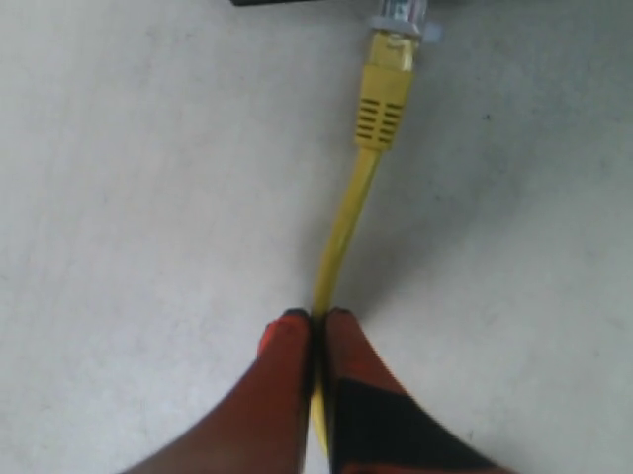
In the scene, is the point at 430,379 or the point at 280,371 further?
the point at 430,379

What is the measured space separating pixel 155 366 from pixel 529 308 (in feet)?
0.34

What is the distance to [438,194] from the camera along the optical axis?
0.13 metres

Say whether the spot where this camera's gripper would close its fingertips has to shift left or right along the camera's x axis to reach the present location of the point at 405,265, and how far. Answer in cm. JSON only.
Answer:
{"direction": "right", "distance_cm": 2.3}

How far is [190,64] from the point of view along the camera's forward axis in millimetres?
125

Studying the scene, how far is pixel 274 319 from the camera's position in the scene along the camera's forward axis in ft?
0.44

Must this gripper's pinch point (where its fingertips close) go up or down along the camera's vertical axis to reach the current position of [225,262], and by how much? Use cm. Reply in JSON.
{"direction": "up", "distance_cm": 1.9}

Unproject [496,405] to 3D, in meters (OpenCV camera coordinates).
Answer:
(0.050, 0.053, 0.137)

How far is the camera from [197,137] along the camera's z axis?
12.8 cm

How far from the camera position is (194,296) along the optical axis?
0.440ft

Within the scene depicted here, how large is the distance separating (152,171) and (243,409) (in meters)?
0.08

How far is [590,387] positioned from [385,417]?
9.2 centimetres

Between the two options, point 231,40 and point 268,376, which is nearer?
point 268,376

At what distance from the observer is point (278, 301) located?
134 millimetres

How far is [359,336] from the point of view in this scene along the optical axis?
0.10 m

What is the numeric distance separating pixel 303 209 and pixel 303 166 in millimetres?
12

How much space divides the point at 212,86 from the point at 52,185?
0.05m

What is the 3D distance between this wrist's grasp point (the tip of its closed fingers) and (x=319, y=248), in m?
0.03

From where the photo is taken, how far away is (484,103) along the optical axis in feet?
0.41

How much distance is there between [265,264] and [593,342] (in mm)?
91

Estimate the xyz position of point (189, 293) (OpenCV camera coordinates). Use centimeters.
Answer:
(-3.4, 2.2, 13.4)

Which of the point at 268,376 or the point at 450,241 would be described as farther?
the point at 450,241

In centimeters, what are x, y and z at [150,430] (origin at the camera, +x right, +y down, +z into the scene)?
(-4.7, 6.2, 14.1)

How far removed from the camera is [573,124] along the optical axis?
0.409ft

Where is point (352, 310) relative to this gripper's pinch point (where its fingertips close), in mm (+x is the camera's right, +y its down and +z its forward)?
(9, -6, 14)
